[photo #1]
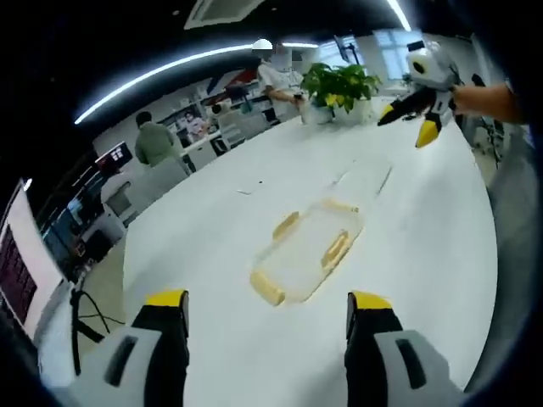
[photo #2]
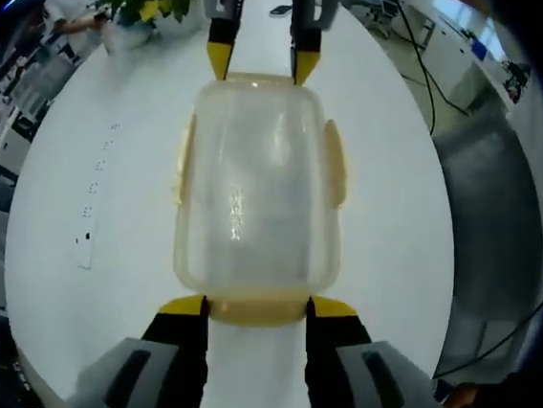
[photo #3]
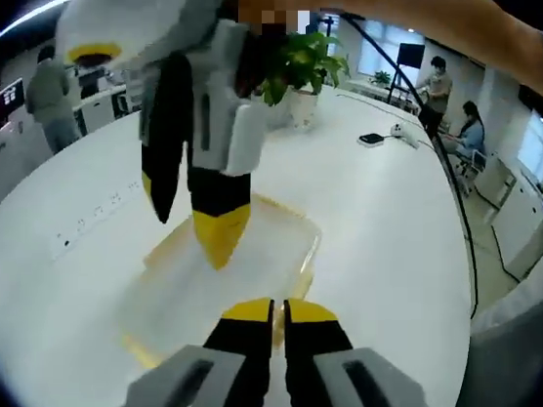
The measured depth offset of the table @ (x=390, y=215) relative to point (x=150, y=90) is 22 cm.
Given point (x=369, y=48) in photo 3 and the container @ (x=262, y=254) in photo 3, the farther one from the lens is point (x=369, y=48) in photo 3.
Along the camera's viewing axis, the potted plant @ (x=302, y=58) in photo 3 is 39 cm out.
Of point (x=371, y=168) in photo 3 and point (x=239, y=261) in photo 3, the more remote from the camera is point (x=371, y=168) in photo 3.
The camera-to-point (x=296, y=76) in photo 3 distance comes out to 44 cm.
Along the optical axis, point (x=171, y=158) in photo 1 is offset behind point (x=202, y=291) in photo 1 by 89 cm.
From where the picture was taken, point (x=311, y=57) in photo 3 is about 39 cm away.
